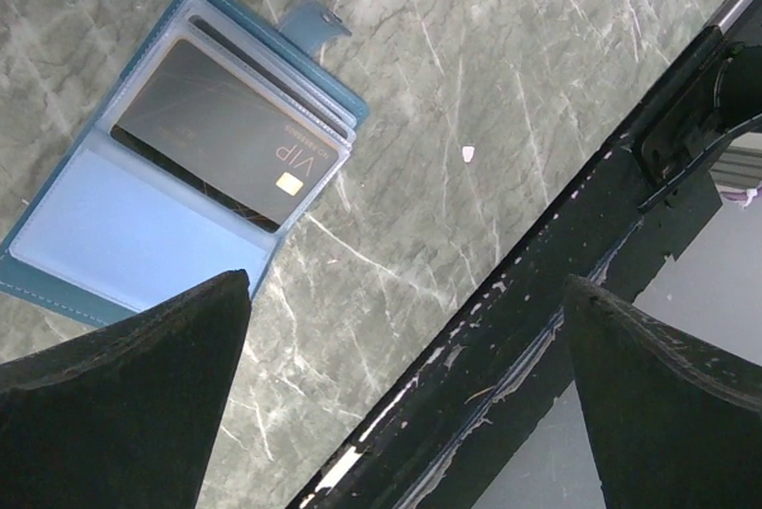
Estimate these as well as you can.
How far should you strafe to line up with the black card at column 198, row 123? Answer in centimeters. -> Left: 9.5 centimeters.
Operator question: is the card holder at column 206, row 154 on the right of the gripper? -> Nope.
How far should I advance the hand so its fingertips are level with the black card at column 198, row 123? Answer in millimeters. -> 103 millimeters.
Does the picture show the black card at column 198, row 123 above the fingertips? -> Yep.
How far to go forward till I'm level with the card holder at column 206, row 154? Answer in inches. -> 3.8 inches.
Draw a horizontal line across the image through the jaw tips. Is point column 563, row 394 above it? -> Nope.
